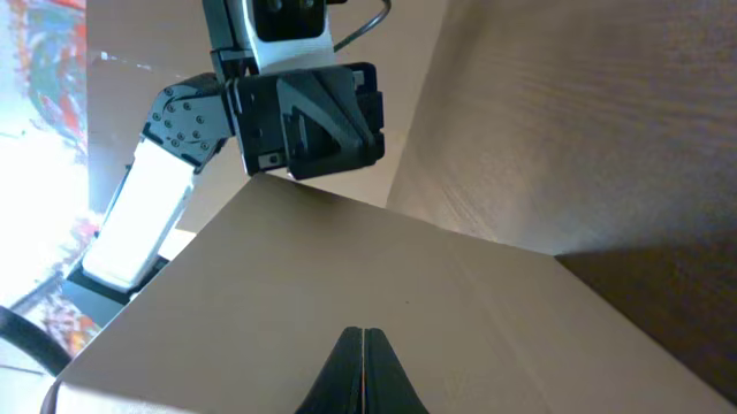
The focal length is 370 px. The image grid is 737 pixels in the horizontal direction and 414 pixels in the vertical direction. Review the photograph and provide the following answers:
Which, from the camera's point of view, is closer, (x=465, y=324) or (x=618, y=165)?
(x=465, y=324)

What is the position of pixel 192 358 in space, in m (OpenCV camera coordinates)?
(-0.042, 0.038, 0.091)

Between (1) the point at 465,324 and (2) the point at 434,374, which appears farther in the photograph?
(1) the point at 465,324

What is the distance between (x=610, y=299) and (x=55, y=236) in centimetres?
284.8

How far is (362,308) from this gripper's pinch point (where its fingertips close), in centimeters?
3.4

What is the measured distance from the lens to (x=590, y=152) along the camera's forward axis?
272 mm

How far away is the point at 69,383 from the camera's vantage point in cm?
7.9

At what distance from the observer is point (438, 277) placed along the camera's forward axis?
0.171 meters

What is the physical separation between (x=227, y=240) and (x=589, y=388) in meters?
0.141

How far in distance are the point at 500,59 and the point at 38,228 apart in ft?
9.080

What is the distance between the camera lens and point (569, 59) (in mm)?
321

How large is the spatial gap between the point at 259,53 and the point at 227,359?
0.188 m

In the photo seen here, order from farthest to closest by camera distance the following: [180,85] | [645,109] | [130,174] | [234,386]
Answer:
[130,174], [180,85], [645,109], [234,386]

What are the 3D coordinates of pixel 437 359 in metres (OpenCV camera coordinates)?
(0.023, 0.048, 0.117)

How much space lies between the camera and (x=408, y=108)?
3.054ft

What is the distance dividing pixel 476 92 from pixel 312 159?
1.222ft

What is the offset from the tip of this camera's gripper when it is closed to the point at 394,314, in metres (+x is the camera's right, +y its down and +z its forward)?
(0.011, 0.004, 0.037)

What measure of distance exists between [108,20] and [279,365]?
1.018 meters

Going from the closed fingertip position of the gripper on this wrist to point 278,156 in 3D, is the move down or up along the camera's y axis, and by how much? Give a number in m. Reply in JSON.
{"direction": "up", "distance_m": 0.068}

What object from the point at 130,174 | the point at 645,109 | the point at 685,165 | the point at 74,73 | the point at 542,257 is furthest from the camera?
the point at 74,73

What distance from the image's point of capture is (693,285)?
0.181m

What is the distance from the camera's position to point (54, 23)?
1.857m

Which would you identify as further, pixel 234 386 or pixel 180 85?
pixel 180 85

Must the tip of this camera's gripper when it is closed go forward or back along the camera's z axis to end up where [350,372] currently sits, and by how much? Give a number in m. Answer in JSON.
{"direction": "back", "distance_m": 0.026}

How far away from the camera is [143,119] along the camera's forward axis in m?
0.909

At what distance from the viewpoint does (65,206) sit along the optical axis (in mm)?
2172

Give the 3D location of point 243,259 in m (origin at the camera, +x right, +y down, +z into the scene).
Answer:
(-0.045, 0.020, 0.137)
